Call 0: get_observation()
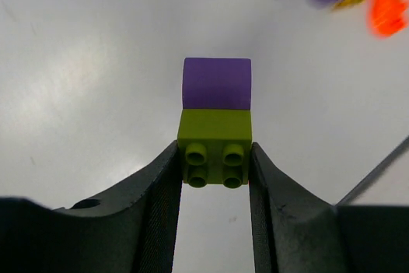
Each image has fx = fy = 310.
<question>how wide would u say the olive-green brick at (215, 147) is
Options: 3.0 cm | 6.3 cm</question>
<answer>3.0 cm</answer>
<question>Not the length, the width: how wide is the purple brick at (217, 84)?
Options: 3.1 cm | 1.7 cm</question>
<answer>3.1 cm</answer>
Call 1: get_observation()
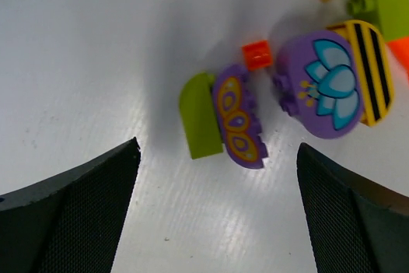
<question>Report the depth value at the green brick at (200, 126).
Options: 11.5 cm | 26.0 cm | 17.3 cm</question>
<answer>17.3 cm</answer>
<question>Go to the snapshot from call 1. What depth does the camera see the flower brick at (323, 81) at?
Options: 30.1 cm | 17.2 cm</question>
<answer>17.2 cm</answer>
